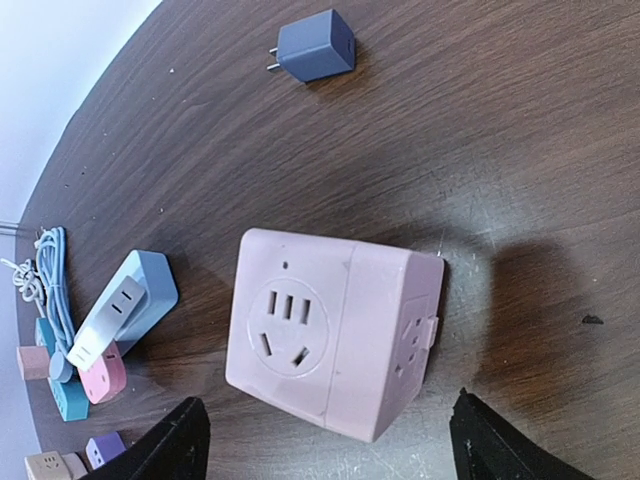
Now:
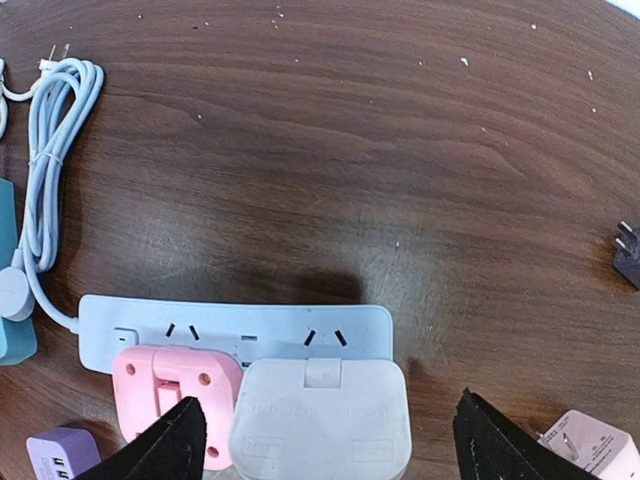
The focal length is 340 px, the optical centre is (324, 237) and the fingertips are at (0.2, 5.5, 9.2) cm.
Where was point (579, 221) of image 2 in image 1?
[257, 86]
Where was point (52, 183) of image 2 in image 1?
[59, 298]
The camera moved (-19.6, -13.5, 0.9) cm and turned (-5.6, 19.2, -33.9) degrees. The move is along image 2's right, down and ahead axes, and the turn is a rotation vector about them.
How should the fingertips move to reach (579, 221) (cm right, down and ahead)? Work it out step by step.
In image 1: (257, 86)
Lens distortion: too large to triangulate
Depth ≈ 17.1 cm
Right of the camera ≈ 15.9 cm
Down from the camera ≈ -1.0 cm
From the fingertips = (right, down, depth) − fingertips = (15.9, -1.0, 17.1) − (0.2, 5.5, 9.2) = (15.7, -6.5, 7.9) cm
Is that point where the fingertips would close? no
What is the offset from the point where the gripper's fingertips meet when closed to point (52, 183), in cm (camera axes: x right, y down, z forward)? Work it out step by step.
In image 1: (59, 298)
Lens distortion: too large to triangulate
Depth ≈ 18.9 cm
Right of the camera ≈ -19.8 cm
Down from the camera ≈ -3.9 cm
From the fingertips = (right, down, depth) − fingertips = (-19.8, -3.9, 18.9) − (0.2, 5.5, 9.2) = (-20.0, -9.4, 9.7) cm
Is that point where the fingertips would close? no
